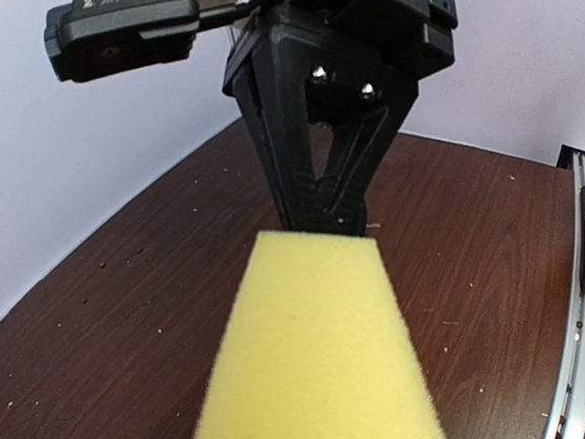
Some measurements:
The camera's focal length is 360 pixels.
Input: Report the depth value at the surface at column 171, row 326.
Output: 397 mm
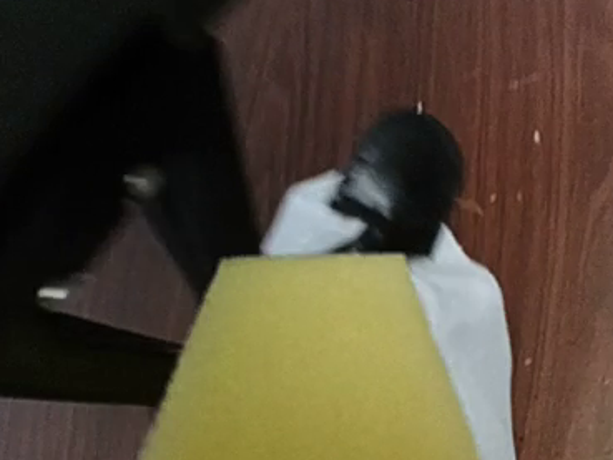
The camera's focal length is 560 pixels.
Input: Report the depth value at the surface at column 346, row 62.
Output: 316 mm
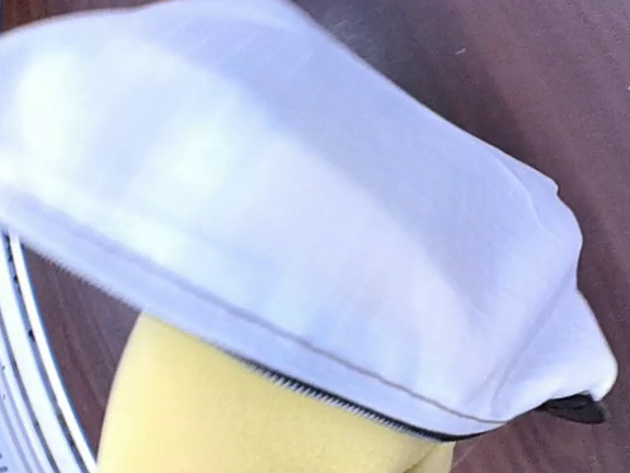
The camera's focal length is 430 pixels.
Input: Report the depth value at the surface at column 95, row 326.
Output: 244 mm
